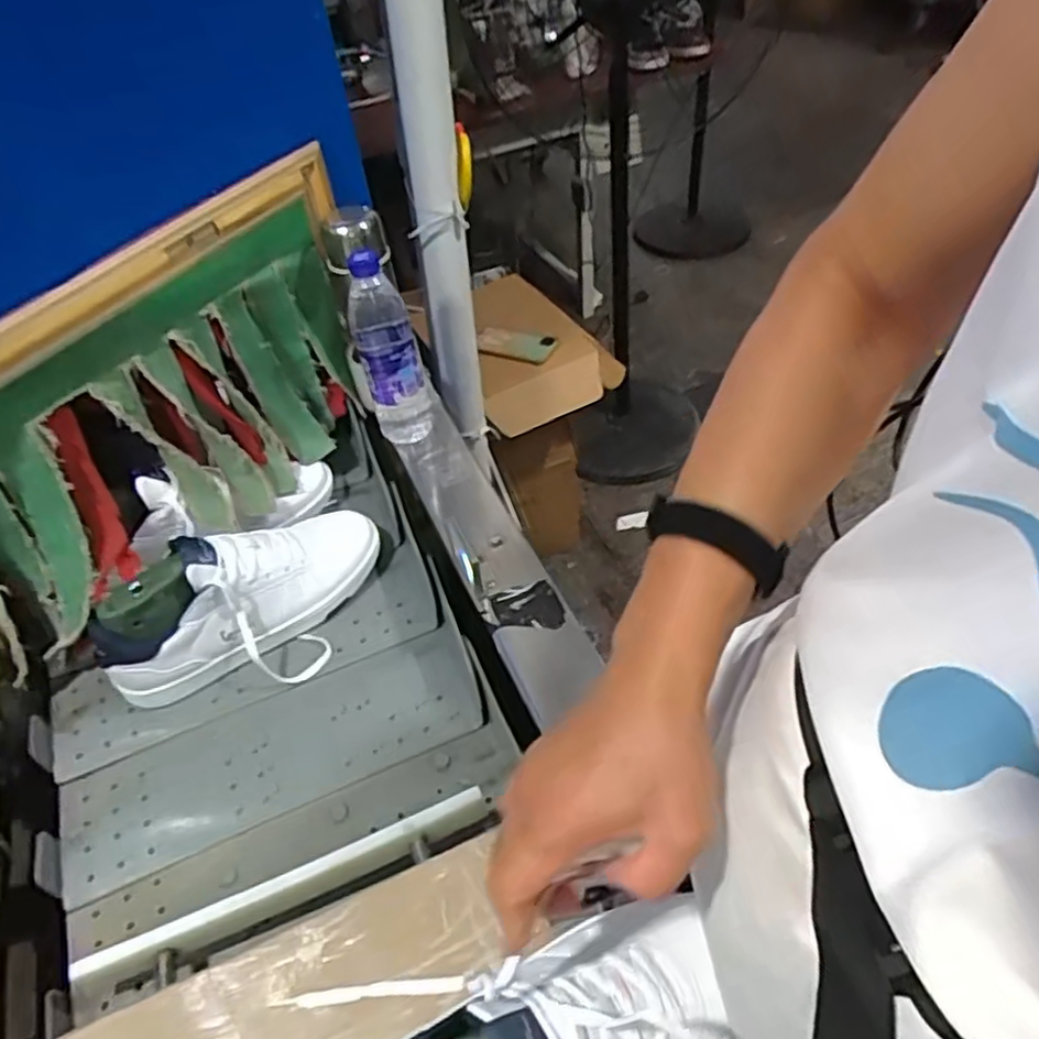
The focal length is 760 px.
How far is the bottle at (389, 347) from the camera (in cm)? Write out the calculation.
Endpoints: (358, 250), (416, 443)
Actual span ≈ 22.4 cm
Span in pixels = √((416 − 358)² + (443 − 250)²) = 202 px
Depth = focal length × actual span ÷ span in pixels = 760 × 22.4 ÷ 202 = 84.3 cm
